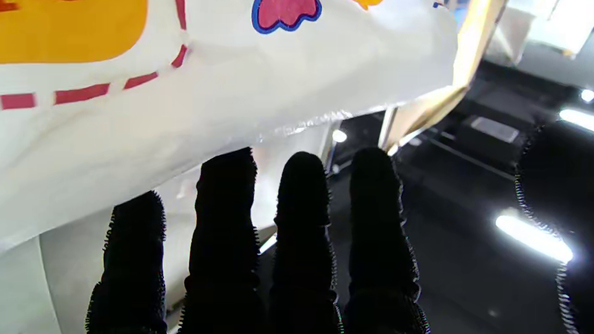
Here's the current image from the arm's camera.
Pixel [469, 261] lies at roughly 9.5 feet from the camera.
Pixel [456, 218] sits 10.5 feet from the camera.
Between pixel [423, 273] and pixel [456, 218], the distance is 2.7 feet.
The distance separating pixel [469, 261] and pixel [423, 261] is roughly 1.4 feet.
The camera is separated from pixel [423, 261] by 9.1 feet.
